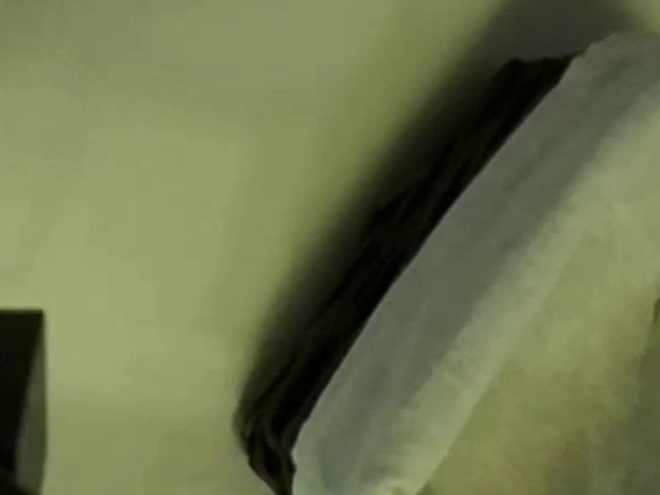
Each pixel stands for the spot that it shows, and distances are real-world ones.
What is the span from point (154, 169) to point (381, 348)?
0.288 ft

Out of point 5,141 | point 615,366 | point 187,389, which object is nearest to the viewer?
point 5,141

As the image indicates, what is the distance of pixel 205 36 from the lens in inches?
14.40

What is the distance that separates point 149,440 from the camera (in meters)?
0.388

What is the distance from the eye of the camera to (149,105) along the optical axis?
36.1cm

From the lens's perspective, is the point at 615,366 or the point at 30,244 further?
the point at 615,366

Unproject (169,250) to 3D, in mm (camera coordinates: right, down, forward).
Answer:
(-51, 1, 376)

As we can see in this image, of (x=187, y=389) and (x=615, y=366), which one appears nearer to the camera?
(x=187, y=389)

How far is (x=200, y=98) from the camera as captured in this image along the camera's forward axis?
0.370 metres

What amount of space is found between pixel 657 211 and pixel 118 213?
7.70 inches

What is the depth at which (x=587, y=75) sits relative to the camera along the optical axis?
371mm

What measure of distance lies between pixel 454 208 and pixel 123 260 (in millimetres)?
102

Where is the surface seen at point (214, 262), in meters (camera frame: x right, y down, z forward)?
(-0.038, 0.005, 0.386)

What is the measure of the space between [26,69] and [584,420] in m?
0.242

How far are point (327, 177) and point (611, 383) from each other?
5.48 inches

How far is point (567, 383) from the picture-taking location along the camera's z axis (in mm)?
452

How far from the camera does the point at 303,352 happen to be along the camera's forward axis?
0.391 m

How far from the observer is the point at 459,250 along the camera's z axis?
355 millimetres

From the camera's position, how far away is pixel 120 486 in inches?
15.22

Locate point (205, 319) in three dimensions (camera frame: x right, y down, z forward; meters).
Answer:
(-0.041, 0.023, 0.389)

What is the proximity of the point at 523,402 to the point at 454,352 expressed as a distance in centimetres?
11.8

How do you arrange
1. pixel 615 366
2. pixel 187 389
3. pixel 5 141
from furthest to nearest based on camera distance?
pixel 615 366, pixel 187 389, pixel 5 141
